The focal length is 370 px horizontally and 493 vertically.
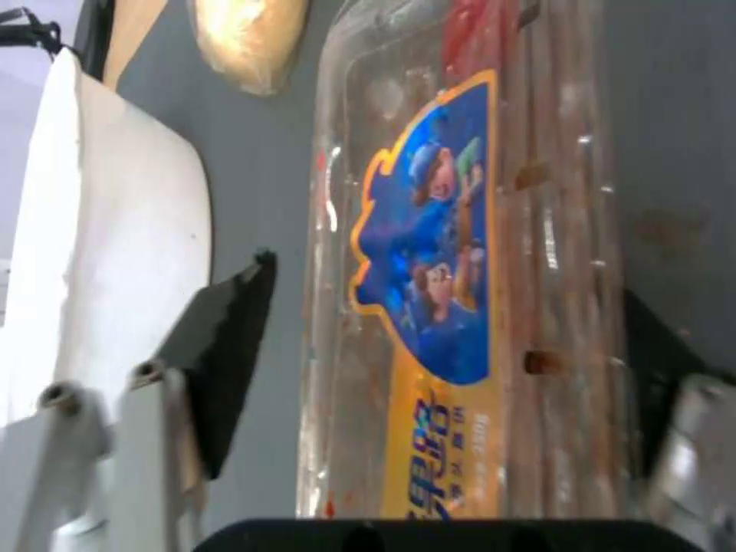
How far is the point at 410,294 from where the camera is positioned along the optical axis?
0.11 meters

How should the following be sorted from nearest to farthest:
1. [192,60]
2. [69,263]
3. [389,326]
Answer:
[389,326] → [69,263] → [192,60]

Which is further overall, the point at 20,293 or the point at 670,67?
the point at 20,293

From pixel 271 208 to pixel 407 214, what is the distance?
121 millimetres

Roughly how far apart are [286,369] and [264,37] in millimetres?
136

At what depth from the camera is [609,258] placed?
0.347 feet

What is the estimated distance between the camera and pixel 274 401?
197mm

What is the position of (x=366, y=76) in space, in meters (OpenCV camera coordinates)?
(-0.001, -0.057, 0.140)

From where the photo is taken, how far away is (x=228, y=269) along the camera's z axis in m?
0.24

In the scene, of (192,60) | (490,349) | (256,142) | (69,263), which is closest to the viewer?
(490,349)

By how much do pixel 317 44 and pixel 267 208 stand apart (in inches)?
2.87

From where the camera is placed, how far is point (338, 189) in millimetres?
140

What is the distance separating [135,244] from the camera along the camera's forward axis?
0.22 m

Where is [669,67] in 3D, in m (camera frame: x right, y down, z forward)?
(0.081, -0.043, 0.100)

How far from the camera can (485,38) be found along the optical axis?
0.11 meters

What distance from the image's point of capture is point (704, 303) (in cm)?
9.2

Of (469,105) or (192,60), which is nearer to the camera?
(469,105)

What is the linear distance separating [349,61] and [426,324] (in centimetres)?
8.4

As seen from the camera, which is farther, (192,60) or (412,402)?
(192,60)

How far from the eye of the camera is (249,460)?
20.7 centimetres

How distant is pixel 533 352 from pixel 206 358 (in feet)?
0.25

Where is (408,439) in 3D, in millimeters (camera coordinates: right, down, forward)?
(11, 35, 107)

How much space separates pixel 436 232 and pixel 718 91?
0.07m
